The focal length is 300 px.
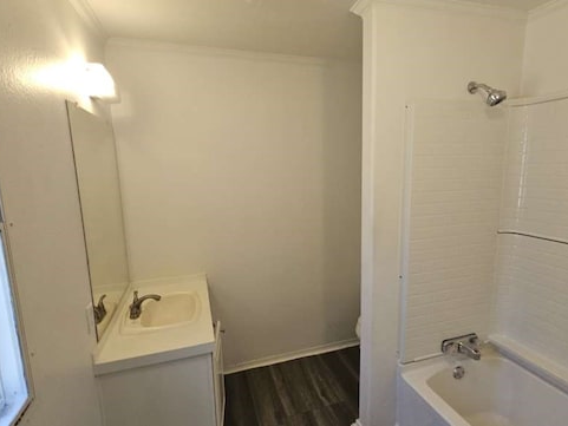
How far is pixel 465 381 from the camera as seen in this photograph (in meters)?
1.75

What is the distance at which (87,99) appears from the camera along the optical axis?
62.1 inches

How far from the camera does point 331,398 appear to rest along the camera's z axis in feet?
7.08

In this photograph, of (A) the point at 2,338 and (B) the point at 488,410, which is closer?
(A) the point at 2,338

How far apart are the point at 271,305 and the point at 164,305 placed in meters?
0.85

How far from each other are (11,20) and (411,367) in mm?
2249

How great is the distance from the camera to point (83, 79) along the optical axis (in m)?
1.52

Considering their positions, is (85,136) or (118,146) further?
(118,146)

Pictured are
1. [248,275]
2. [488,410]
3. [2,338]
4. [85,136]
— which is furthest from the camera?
[248,275]

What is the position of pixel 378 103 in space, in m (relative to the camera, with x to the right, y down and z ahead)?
(0.48, -0.55, 1.51)

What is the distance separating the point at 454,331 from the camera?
1774mm

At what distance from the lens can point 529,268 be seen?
1669 mm

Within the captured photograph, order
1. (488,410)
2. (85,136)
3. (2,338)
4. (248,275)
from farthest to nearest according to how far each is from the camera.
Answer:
(248,275) > (488,410) > (85,136) > (2,338)

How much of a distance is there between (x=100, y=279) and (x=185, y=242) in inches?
29.2

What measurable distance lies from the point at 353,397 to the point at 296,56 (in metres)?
2.54

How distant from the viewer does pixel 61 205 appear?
1.17m

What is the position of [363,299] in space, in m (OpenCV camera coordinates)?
(0.46, 0.50, 1.73)

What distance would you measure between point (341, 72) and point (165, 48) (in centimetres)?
130

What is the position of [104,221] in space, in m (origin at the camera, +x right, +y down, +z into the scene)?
(-0.98, 0.05, 1.68)

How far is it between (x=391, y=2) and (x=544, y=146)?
43.0 inches

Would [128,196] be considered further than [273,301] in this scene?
No

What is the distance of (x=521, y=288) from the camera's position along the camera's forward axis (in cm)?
172

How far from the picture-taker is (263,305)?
2.49 m
